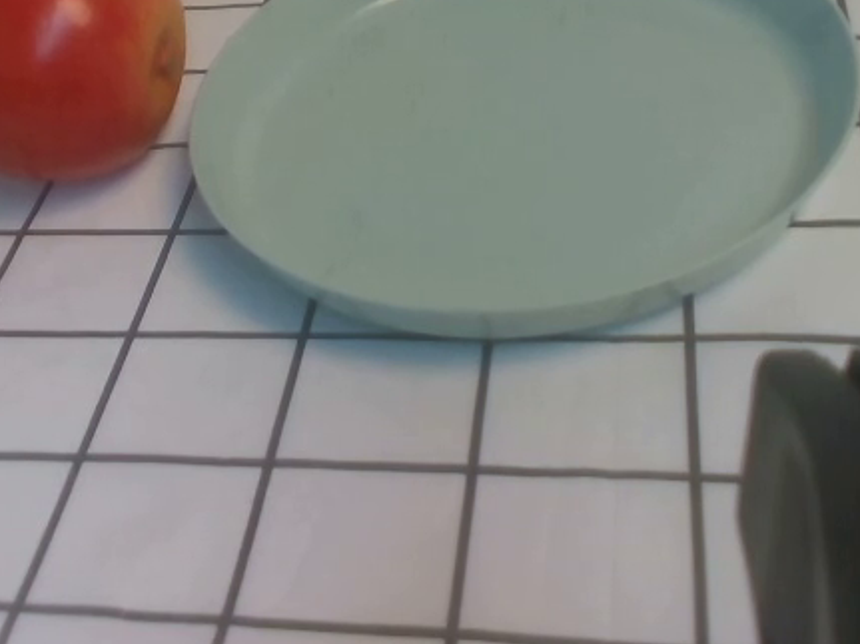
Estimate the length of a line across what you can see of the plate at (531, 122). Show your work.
Actual size: about 18.9 cm
Opposite edges: (192, 157), (858, 87)
Size in the image = sqrt((858 - 192)^2 + (157 - 87)^2) = 670 px
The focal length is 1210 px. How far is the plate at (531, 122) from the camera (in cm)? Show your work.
Distance = focal length * actual size / size in the image = 1210 * 18.9 / 670 = 34.1 cm
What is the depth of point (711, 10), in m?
0.385
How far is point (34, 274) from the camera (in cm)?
35.9
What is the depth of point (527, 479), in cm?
27.4
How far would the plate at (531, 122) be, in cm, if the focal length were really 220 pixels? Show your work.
Distance = focal length * actual size / size in the image = 220 * 18.9 / 670 = 6.2 cm
